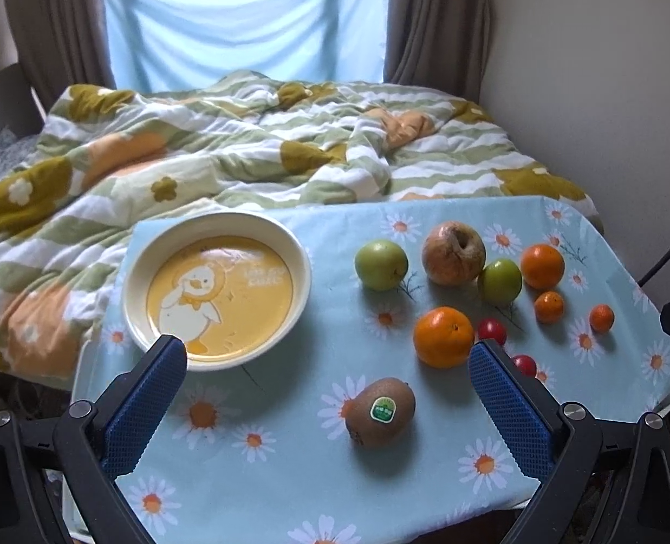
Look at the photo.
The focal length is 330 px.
Query: Can you tell how far the table @ column 234, row 503 is from the camera (inches)? Roughly is fine. Digits only.
Result: 8
Query: Looking at this photo, what's the depth of the kiwi @ column 381, row 412 (inches)? Roughly is fine. Digits only.
Result: 10
Query: How far does the yellow duck plate @ column 218, row 292 lie from the point of view of this shot (inches)? Roughly is fine. Digits only.
Result: 13
Query: As seen in the photo, which lies farther from the camera: the spot at column 82, row 355 or the spot at column 107, row 311?
Result: spot at column 107, row 311
Query: What's the depth to the spot at column 561, row 99 (inches)? Roughly is fine. Digits only.
Result: 32
Query: Guess how far the spot at column 321, row 406 is from the lens. Give it in inches. Roughly is fine. Digits only.
Result: 11
Query: closer to camera: the spot at column 380, row 413 or the spot at column 233, row 64?
Result: spot at column 380, row 413
